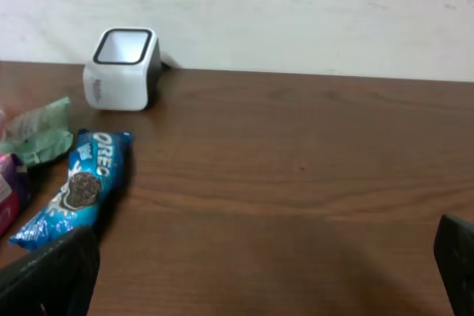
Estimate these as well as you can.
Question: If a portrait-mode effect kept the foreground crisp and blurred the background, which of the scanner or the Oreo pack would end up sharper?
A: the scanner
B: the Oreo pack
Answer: B

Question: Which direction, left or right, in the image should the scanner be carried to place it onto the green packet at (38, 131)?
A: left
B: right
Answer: A

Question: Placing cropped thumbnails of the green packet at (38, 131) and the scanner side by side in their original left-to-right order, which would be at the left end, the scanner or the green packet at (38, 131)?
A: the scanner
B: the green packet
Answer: B

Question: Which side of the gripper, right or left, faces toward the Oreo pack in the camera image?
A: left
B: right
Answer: A

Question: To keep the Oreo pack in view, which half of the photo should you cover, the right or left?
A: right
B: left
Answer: A

